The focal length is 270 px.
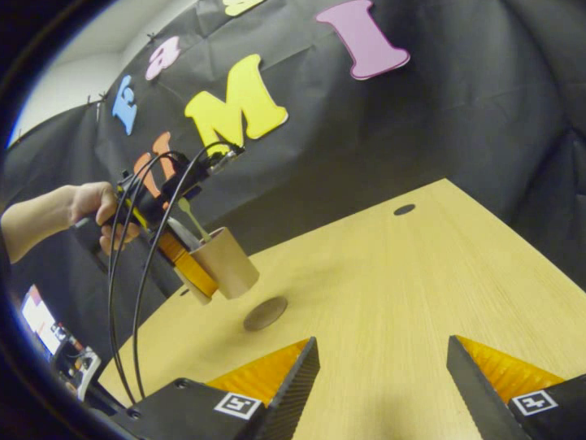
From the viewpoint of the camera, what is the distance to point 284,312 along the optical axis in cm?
39.6

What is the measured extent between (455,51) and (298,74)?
43.1 cm

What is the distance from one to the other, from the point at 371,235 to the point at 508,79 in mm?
554

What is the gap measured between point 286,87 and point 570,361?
33.26 inches

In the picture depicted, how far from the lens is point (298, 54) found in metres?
0.63

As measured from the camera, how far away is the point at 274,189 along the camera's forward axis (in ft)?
2.59

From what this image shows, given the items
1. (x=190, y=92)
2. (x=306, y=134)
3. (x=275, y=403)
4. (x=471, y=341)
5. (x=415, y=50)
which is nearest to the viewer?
(x=275, y=403)

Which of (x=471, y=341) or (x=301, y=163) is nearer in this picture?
(x=471, y=341)

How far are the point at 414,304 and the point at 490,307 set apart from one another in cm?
8.7

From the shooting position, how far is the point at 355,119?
0.62 metres

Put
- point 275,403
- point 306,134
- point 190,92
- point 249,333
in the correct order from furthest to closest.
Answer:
1. point 190,92
2. point 306,134
3. point 249,333
4. point 275,403

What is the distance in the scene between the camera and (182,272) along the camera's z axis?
339 mm

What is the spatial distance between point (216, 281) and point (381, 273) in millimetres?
242

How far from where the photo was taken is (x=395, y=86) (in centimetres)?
54.0

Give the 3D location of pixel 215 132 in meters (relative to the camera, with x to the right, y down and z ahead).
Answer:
(-0.294, -0.337, 0.845)

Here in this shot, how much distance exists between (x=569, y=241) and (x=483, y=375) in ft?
2.27

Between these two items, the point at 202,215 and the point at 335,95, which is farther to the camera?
the point at 202,215

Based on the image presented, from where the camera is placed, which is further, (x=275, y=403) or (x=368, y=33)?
(x=368, y=33)

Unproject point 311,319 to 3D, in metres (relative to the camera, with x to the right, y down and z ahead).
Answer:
(0.018, 0.153, 0.336)

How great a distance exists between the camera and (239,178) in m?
0.84

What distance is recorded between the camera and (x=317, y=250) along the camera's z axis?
602 mm

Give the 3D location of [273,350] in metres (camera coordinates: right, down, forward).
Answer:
(-0.040, 0.191, 0.310)

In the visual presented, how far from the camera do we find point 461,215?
1.248 ft
